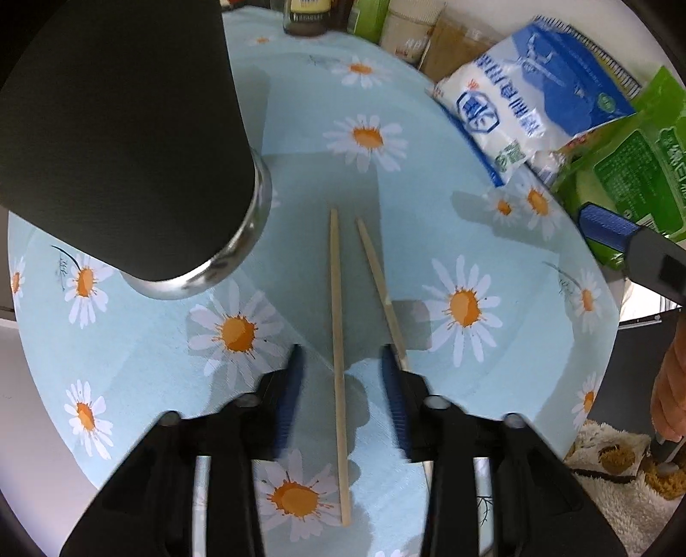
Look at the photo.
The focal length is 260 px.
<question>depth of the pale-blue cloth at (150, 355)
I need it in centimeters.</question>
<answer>Estimated at 12.2 centimeters.</answer>
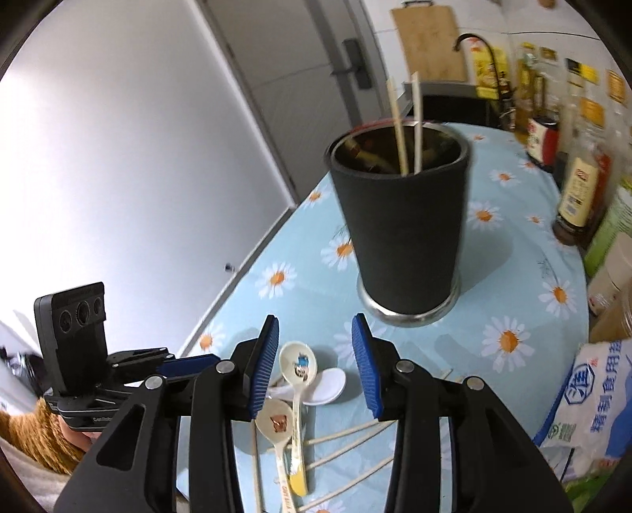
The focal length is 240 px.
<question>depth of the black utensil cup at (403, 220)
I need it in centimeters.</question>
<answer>Estimated at 14.0 centimeters.</answer>
